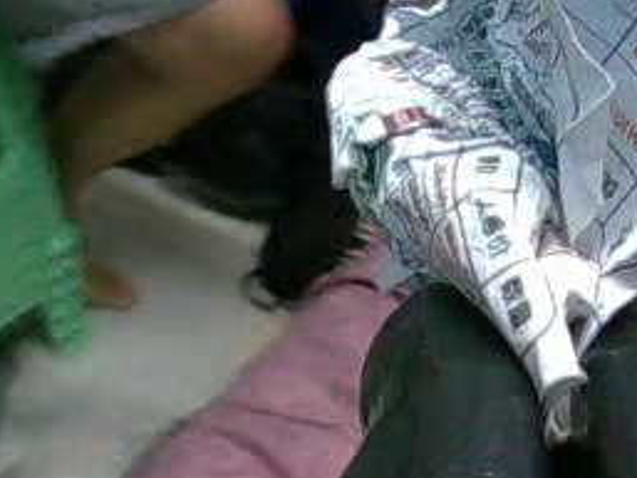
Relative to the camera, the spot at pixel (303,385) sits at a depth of 55.1 cm.
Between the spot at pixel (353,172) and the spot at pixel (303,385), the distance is 46.2 cm.
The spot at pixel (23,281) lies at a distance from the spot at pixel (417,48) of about 99.6 cm.
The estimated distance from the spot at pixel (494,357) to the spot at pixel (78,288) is 110.5 cm.
